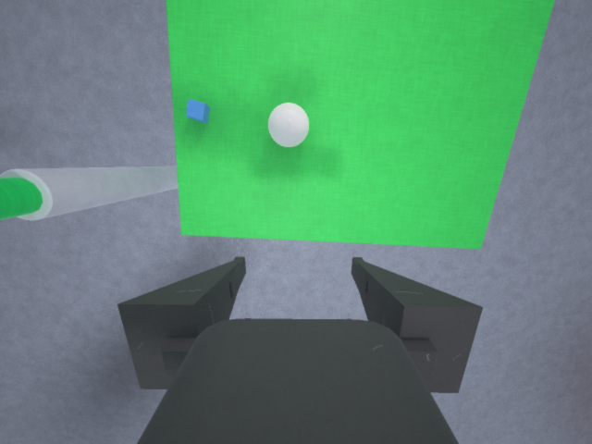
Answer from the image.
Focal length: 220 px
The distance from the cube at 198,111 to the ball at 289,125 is 6.0 in.
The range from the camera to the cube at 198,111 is 14.0 in.
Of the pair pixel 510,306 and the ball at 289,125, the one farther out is pixel 510,306.
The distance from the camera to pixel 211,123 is 15.1 in.
